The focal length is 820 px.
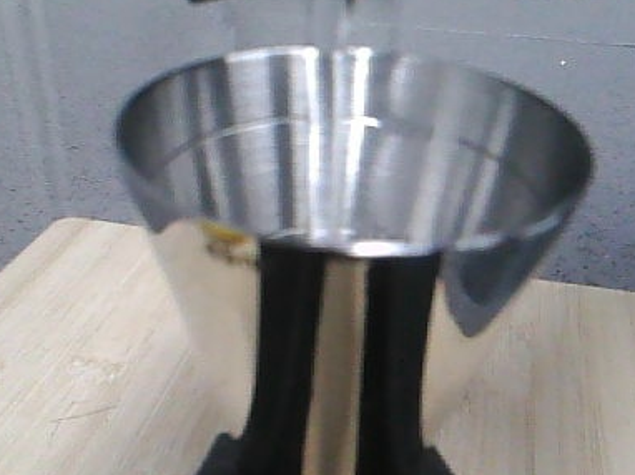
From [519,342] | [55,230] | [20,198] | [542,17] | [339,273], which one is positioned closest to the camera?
[339,273]

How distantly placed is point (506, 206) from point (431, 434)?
0.028m

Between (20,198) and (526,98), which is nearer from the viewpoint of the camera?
(526,98)

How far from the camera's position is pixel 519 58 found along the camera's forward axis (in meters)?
0.693

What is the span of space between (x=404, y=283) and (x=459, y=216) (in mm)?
36

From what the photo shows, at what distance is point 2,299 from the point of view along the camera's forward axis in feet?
1.080

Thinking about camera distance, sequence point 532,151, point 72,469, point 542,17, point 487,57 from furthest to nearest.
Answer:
point 542,17 → point 487,57 → point 72,469 → point 532,151

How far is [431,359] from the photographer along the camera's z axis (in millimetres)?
78

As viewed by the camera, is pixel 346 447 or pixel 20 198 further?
pixel 20 198

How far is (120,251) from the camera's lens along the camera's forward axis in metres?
0.364

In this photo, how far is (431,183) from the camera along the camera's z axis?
10.2 centimetres

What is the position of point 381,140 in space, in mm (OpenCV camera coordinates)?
(8, -12, 103)

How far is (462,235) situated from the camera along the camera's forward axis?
0.334 ft

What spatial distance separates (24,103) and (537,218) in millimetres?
536

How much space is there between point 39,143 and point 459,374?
470 mm

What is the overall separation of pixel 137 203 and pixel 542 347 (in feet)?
0.846

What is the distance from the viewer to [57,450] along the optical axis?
25.7cm

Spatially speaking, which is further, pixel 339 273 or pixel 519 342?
pixel 519 342

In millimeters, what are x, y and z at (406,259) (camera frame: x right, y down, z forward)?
(7, 2, 66)

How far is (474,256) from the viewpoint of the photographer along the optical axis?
6.9cm

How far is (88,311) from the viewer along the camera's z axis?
322 millimetres

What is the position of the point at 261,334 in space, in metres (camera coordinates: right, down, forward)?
(-0.005, 0.009, 0.073)

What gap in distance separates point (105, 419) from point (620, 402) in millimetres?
176
